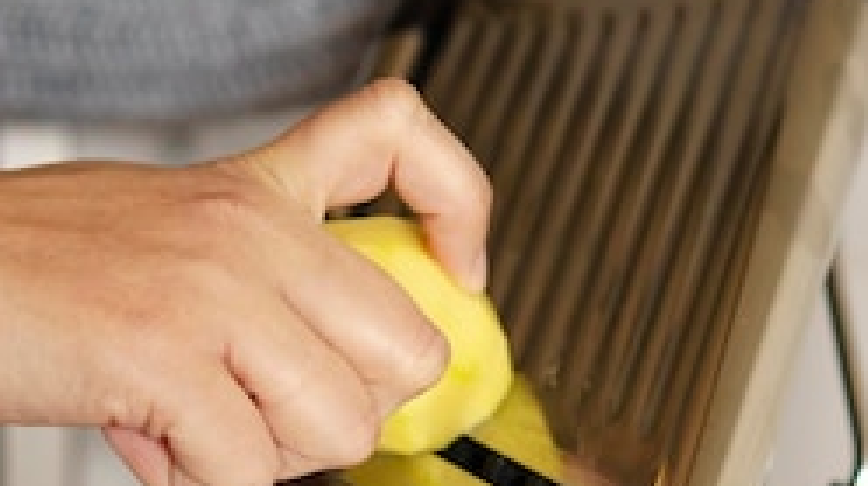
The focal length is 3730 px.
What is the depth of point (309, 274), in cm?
84.4
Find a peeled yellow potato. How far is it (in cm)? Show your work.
Position in the image: (453, 319)
Endpoints: (393, 215), (467, 431)
Size in pixels = √((467 - 393)² + (431 - 215)²) = 228 px
True size ≈ 5.5 cm
Distance from the camera = focal length · true size / size in pixels = 3730 · 5.5 / 228 = 90.0 cm
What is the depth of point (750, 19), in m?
0.960
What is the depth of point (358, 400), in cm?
85.3
